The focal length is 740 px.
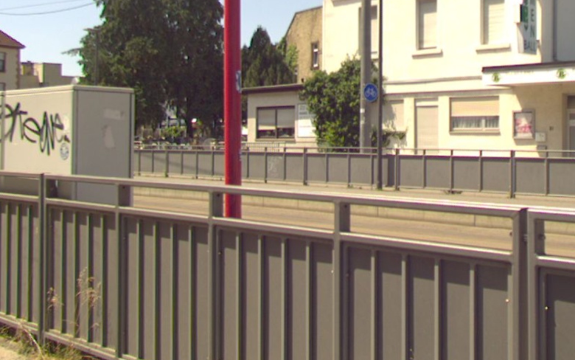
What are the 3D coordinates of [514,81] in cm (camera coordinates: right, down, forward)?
(744, -313, 2346)

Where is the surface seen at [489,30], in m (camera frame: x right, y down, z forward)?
(7.54, -5.39, 26.67)

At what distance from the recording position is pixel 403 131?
1161 inches

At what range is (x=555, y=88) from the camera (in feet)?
81.2

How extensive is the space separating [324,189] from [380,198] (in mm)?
3469

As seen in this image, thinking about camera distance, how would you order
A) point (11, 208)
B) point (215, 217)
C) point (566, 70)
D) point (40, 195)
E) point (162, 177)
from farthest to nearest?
point (566, 70) → point (215, 217) → point (11, 208) → point (40, 195) → point (162, 177)

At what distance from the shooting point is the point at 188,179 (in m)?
3.16

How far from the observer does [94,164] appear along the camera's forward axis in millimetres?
4049

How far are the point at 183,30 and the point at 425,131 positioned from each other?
2558 cm

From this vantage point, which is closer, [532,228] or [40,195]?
[40,195]

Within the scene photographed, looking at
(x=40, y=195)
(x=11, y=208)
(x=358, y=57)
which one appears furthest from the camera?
(x=358, y=57)

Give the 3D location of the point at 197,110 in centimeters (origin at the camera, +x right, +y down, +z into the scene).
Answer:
(-597, -462, 5006)

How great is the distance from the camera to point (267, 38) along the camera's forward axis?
50.6m

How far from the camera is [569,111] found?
2472 cm

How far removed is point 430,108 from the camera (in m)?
28.5

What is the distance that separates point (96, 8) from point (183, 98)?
7.98 metres

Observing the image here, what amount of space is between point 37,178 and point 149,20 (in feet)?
150

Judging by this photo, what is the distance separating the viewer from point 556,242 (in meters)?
10.2

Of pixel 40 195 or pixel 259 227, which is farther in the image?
pixel 259 227

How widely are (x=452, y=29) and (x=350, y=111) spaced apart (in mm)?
5749

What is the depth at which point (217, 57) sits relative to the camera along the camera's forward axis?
5137 centimetres

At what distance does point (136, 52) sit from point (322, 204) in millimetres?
35595

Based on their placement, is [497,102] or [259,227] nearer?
[259,227]
